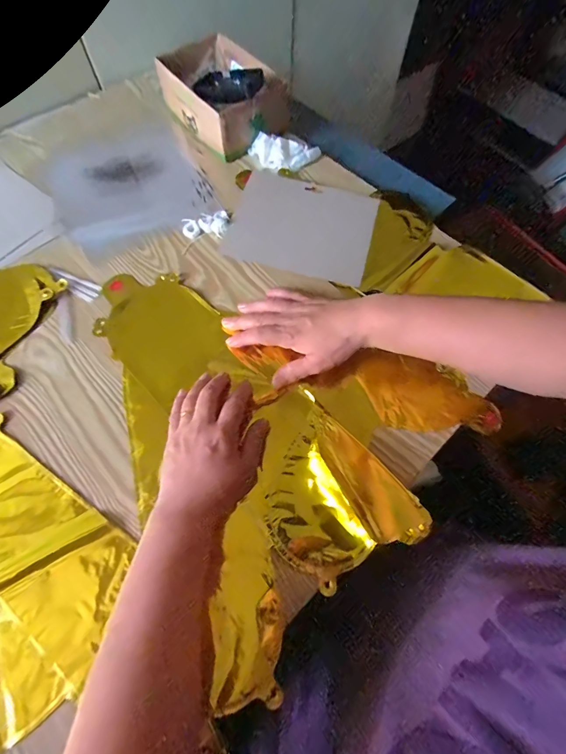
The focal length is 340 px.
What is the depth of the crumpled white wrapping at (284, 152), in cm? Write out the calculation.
Endpoints: (248, 149), (319, 158)
Physical size: about 11.0 cm
Size in pixels = sqrt((319 - 248)^2 + (158 - 149)^2) = 72 px
Distance = focal length * physical size / size in pixels = 340 * 11.0 / 72 = 51.9 cm
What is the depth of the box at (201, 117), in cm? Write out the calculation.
Endpoints: (190, 43), (282, 134)
Physical size: about 20.7 cm
Size in pixels = sqrt((282 - 190)^2 + (134 - 43)^2) = 129 px
Distance = focal length * physical size / size in pixels = 340 * 20.7 / 129 = 54.6 cm
